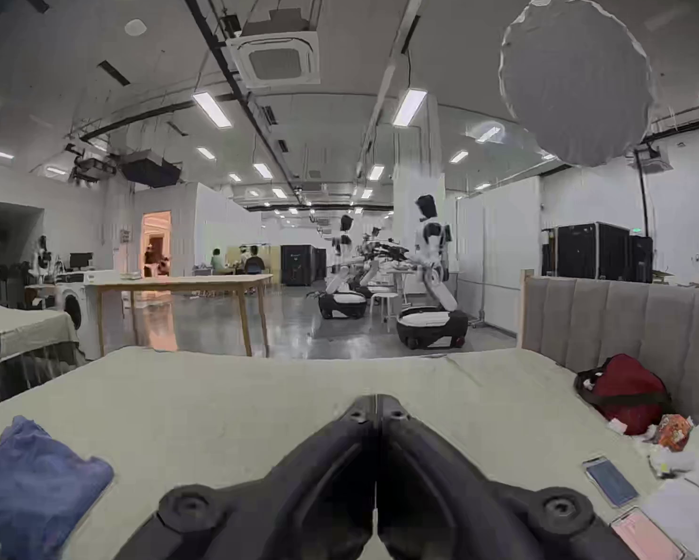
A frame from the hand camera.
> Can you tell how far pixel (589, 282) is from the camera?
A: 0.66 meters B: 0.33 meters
A
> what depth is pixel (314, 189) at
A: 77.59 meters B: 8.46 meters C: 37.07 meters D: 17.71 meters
B
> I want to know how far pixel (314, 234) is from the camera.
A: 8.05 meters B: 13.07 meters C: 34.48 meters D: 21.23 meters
A
